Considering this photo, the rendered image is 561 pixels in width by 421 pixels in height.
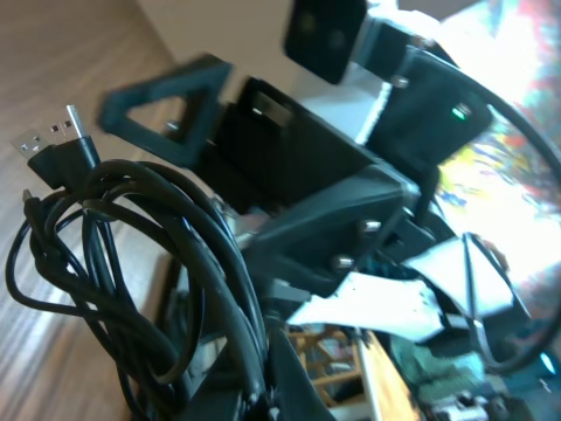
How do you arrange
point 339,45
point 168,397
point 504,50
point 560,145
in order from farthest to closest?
point 560,145 → point 504,50 → point 339,45 → point 168,397

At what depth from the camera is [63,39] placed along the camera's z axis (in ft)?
1.484

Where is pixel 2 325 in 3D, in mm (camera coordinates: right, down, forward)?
(-203, 84, 265)

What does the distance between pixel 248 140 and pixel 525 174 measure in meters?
3.003

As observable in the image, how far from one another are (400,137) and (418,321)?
303 millimetres

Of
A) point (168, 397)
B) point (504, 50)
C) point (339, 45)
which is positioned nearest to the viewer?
point (168, 397)

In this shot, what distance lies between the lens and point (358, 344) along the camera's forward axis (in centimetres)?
152.7

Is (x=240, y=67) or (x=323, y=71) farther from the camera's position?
(x=240, y=67)

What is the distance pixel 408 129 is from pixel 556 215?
10.789 ft

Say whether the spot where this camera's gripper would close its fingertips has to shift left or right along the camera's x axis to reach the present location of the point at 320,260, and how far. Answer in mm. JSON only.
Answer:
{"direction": "right", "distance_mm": 22}

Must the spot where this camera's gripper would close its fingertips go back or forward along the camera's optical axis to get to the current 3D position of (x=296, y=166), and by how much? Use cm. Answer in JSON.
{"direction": "forward", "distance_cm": 9.8}

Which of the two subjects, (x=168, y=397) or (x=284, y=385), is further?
(x=168, y=397)

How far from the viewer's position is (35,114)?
1.204 ft

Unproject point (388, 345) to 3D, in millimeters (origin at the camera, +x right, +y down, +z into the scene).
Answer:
(619, 776, 2201)

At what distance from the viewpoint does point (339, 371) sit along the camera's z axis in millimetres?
2517

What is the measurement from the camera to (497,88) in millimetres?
2321

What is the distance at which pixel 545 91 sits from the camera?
2.332 m

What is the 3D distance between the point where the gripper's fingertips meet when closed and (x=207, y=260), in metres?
0.028

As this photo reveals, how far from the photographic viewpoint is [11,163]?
321 millimetres

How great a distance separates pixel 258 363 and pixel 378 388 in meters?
1.591

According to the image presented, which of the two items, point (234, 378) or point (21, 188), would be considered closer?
point (234, 378)

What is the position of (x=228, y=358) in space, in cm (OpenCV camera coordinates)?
(-1.0, 2.9, 7.3)

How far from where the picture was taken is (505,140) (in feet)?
8.331

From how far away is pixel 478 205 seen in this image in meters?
2.812

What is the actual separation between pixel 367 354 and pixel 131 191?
1.588 metres

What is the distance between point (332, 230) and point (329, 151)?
47 mm

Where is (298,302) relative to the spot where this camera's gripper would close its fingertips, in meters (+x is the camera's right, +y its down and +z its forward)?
(0.023, 0.058, 0.286)
